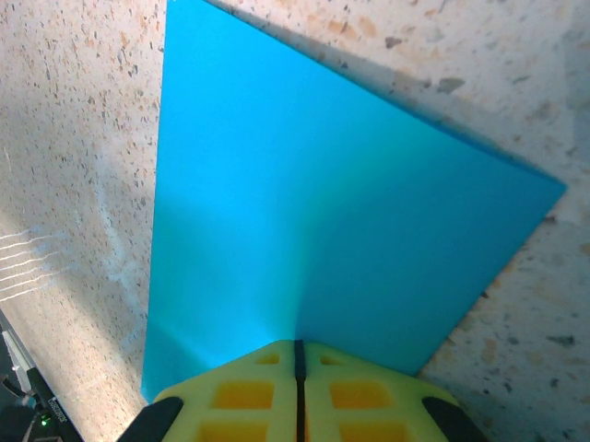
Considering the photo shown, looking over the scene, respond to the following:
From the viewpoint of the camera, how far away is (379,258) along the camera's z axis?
70mm

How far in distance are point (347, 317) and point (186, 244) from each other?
6.2cm

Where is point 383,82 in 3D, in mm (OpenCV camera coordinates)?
(15, -24, 60)

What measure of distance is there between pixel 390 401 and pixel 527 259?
0.033m

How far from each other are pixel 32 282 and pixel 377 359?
0.356m

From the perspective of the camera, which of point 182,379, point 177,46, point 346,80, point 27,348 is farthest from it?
point 27,348

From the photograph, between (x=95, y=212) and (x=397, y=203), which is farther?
(x=95, y=212)

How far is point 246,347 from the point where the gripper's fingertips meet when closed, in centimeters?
2.4

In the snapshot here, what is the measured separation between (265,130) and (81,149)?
11.8 centimetres

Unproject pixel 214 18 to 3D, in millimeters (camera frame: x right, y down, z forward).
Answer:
(-19, -47, 81)

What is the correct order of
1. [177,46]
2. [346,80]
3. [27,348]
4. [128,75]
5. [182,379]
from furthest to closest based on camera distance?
1. [27,348]
2. [182,379]
3. [128,75]
4. [177,46]
5. [346,80]

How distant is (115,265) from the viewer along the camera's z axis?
0.552 ft

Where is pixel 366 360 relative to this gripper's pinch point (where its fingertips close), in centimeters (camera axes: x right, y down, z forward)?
(1.4, -0.5, -1.5)

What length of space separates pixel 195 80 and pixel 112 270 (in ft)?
0.391

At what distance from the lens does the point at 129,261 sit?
156 mm

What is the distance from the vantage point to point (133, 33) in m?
0.106

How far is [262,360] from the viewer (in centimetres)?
7.7

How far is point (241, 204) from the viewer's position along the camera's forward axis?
0.094m

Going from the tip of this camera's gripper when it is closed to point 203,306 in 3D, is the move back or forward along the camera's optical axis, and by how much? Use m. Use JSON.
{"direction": "forward", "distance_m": 0.029}

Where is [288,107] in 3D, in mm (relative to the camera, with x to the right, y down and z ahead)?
(-2, -24, 74)

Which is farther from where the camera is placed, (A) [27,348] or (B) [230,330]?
(A) [27,348]

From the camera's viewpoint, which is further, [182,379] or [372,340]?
[182,379]

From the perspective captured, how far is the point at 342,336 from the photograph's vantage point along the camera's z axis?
8.2 cm

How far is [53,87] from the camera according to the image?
0.160 metres

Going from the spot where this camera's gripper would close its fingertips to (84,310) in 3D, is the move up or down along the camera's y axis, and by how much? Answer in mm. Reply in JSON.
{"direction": "down", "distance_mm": 21}

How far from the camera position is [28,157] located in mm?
219
